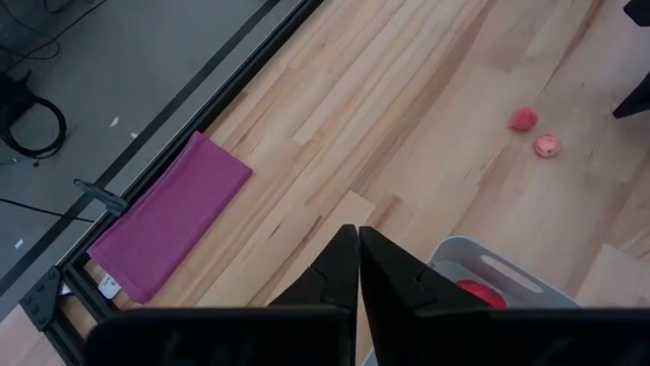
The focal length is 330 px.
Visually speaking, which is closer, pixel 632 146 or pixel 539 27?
pixel 632 146

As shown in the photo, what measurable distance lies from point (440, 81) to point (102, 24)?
240.1 centimetres

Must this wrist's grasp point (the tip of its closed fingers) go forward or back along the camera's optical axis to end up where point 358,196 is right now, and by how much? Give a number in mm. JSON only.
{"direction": "forward", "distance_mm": 324}

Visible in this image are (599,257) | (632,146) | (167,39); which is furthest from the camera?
(167,39)

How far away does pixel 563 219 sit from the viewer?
38.1 cm

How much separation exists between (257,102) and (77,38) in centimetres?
225.5

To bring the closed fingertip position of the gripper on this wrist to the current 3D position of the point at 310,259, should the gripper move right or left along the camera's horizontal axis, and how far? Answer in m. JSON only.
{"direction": "left", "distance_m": 0.032}

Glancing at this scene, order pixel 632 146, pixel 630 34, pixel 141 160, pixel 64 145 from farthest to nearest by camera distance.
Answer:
pixel 64 145 > pixel 141 160 > pixel 630 34 > pixel 632 146

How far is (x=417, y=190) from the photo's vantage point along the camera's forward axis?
42.4 cm

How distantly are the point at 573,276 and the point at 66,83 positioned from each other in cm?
246.6

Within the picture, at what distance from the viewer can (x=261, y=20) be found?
6.046 feet

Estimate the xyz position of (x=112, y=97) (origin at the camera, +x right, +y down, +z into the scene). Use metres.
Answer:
(-1.191, -0.492, 1.803)

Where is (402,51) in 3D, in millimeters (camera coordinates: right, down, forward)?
(117, -210, 510)

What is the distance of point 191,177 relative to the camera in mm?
475

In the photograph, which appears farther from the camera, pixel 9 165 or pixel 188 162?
pixel 9 165

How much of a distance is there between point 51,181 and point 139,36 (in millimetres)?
972

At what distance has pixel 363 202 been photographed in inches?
16.91

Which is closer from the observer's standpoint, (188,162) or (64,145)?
(188,162)

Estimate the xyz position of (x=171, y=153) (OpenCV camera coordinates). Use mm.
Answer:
(-234, -49, 491)

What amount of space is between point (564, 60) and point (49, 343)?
79.6 cm

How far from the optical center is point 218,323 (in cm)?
3.5

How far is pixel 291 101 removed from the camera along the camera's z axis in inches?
20.05

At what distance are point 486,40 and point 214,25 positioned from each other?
1.802 metres

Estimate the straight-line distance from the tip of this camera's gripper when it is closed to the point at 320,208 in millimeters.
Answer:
327

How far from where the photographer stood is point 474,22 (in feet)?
1.669

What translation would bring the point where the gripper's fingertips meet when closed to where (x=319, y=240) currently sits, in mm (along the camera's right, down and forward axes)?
(-20, 50, 311)

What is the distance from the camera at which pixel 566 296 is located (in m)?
0.286
